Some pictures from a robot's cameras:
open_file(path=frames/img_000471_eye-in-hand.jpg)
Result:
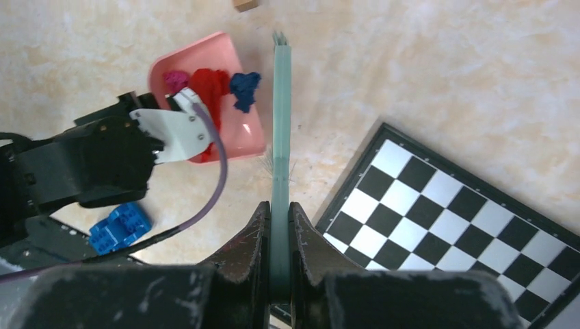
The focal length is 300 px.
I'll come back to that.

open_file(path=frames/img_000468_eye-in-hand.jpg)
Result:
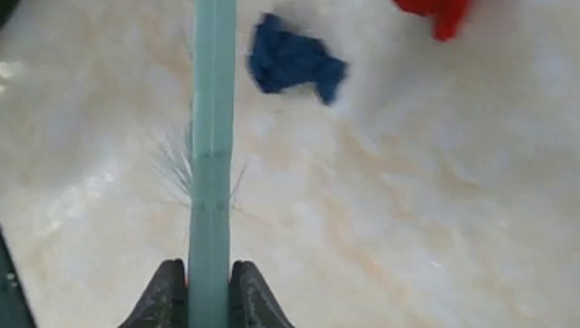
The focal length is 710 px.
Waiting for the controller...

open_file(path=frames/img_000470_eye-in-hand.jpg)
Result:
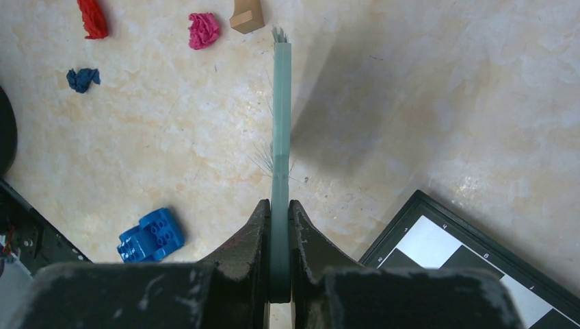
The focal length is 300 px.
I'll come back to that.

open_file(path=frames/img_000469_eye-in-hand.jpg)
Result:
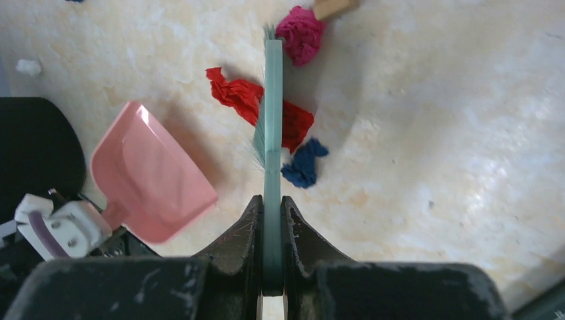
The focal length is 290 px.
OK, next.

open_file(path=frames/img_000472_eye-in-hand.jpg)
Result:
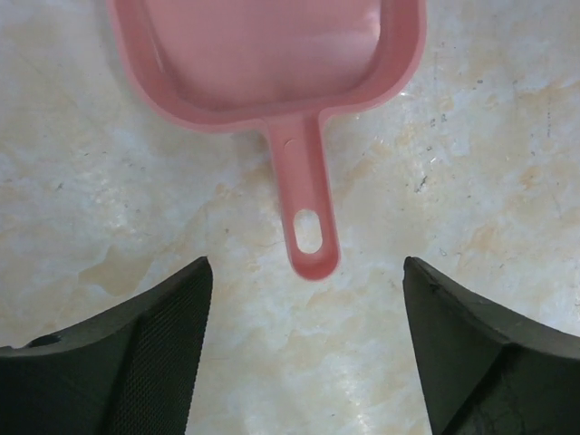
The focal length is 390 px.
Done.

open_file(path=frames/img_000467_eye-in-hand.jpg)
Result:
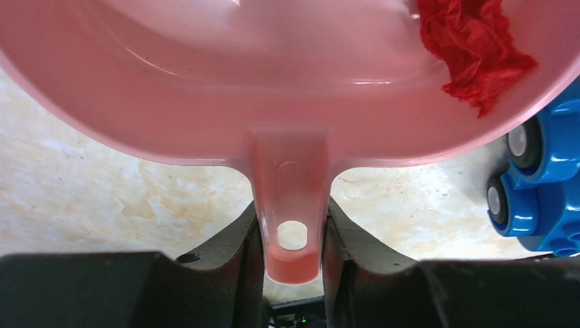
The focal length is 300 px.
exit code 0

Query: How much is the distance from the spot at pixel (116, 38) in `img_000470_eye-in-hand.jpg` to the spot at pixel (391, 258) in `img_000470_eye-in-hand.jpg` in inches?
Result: Approx. 16.3in
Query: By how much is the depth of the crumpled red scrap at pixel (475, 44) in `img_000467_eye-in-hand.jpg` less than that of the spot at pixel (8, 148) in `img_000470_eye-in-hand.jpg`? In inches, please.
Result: 16.3in
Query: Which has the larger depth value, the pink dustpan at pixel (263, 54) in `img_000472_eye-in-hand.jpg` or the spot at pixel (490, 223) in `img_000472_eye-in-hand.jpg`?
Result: The spot at pixel (490, 223) in `img_000472_eye-in-hand.jpg`
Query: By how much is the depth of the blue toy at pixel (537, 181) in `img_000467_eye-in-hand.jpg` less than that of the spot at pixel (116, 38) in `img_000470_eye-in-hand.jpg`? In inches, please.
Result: 10.3in
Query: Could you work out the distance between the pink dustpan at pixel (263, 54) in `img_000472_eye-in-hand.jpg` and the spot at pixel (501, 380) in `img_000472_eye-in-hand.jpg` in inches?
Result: Approx. 7.2in
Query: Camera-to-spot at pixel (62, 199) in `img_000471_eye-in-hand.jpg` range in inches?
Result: Approx. 8.2in
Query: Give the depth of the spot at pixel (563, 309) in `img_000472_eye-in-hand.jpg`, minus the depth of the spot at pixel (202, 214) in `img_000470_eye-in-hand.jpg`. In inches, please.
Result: -3.0in
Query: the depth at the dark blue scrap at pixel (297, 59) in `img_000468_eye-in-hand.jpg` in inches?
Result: Approx. 12.5in
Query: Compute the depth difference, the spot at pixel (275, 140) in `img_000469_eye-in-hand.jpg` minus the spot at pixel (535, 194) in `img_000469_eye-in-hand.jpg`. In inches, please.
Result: Approx. -2.3in
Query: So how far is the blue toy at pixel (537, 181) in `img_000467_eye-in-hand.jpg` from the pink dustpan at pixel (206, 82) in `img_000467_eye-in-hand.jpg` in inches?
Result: Approx. 5.3in
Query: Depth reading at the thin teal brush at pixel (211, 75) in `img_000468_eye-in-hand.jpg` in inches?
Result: Approx. 6.1in
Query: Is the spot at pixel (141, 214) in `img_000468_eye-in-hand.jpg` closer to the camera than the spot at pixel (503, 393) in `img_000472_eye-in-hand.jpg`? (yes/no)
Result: No
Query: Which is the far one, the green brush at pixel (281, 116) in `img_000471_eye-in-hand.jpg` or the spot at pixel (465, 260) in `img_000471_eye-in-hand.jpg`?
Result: The spot at pixel (465, 260) in `img_000471_eye-in-hand.jpg`
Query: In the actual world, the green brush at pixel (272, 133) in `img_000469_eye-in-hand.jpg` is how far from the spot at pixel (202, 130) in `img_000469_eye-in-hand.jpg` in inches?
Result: Approx. 8.4in
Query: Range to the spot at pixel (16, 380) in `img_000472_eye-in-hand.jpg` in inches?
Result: Approx. 2.0in
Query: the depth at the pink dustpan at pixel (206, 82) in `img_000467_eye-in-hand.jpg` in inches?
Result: Approx. 4.3in
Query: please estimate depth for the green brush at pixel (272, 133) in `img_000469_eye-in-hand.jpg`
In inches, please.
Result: Approx. 5.1in
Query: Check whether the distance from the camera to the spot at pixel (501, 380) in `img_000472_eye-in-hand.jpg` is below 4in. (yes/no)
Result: Yes
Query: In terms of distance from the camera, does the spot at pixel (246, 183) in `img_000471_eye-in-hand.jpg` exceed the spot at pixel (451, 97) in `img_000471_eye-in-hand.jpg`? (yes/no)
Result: Yes
